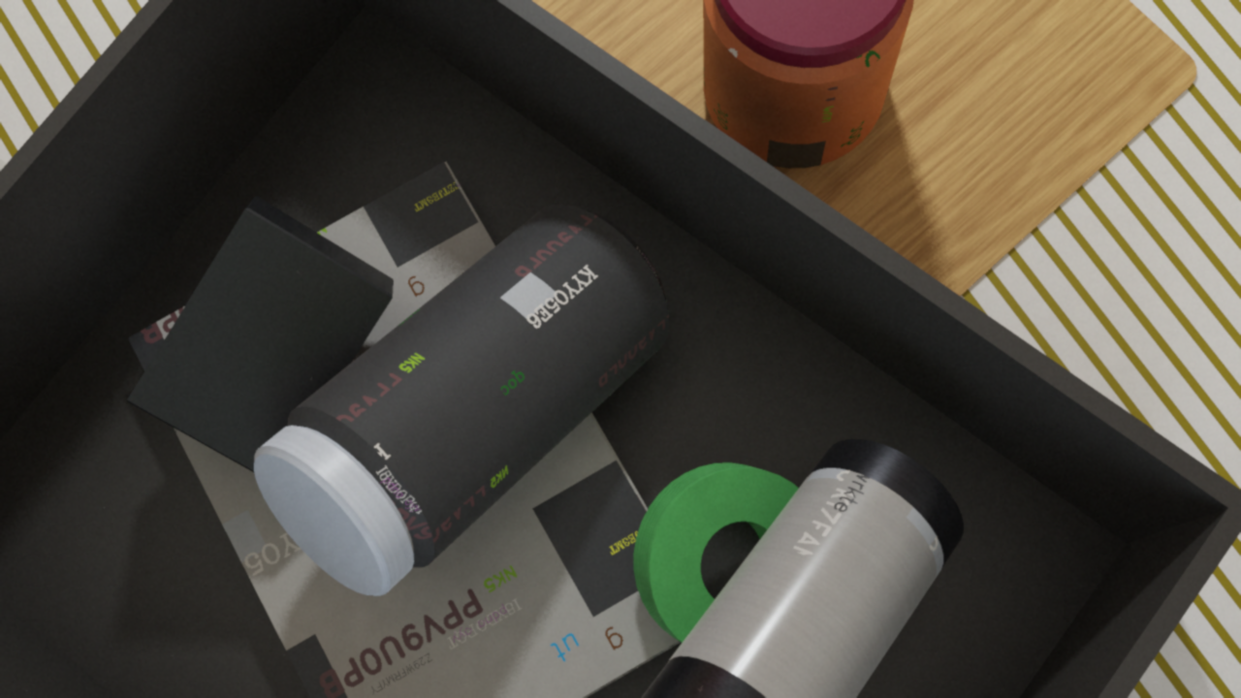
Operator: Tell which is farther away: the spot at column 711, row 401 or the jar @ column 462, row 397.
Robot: spot at column 711, row 401
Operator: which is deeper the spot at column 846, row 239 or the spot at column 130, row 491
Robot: spot at column 130, row 491
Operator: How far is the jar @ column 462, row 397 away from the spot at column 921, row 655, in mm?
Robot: 209
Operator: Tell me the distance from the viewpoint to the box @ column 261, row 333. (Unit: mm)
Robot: 543
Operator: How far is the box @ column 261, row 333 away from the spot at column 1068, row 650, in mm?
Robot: 314
